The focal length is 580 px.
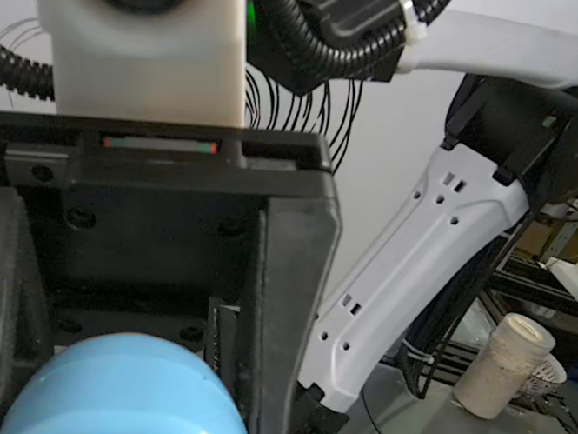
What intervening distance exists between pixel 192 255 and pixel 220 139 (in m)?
0.030

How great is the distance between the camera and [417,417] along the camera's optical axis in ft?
2.488

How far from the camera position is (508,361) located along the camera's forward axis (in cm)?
78.5

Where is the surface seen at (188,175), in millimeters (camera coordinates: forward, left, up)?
(149, 26, 9)

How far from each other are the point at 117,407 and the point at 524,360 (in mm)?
775

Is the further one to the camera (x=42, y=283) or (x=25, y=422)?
(x=42, y=283)

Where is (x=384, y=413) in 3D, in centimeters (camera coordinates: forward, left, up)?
(73.4, -11.6, -23.2)

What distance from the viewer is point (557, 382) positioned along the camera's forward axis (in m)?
0.886

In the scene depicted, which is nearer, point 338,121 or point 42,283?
point 42,283

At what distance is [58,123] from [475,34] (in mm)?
240

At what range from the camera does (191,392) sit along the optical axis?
104 mm

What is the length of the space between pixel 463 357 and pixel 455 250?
52.1 centimetres

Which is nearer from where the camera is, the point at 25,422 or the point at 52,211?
the point at 25,422

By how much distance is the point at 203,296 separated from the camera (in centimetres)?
17.8

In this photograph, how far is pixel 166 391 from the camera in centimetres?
10.0

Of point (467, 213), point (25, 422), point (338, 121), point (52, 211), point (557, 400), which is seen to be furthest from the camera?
point (557, 400)

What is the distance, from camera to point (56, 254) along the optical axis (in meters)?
0.162

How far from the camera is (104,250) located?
0.161m

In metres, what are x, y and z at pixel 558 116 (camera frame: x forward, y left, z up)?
(0.425, -0.163, 0.053)

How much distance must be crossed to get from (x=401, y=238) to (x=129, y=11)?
362mm

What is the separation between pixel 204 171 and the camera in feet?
0.495

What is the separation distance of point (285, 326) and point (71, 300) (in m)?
0.075

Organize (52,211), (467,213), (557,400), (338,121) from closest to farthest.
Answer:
(52,211) → (467,213) → (338,121) → (557,400)
